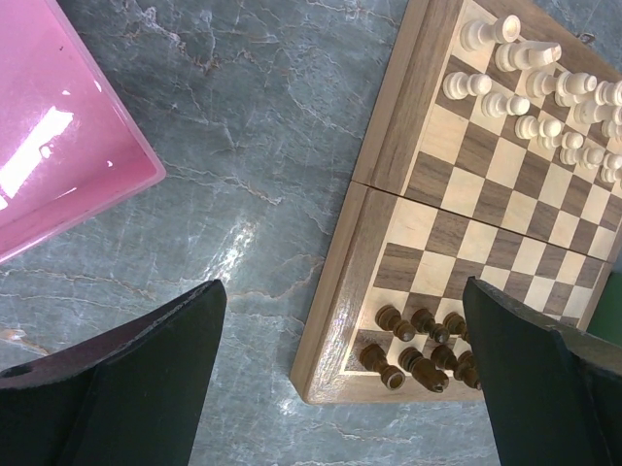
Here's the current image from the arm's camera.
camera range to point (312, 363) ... 26.3cm
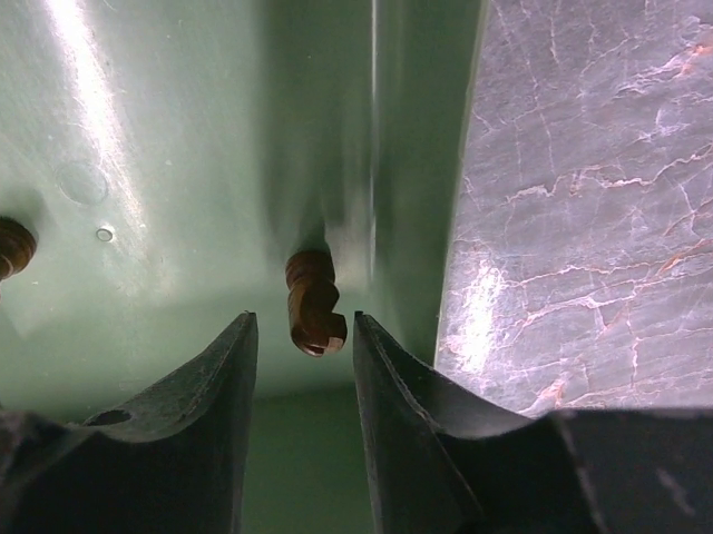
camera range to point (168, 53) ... 11.6cm
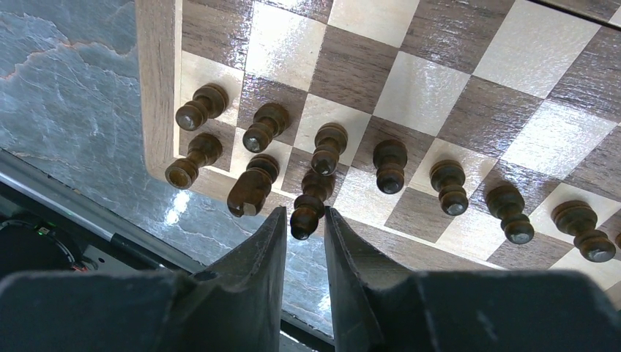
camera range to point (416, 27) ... 11.9cm
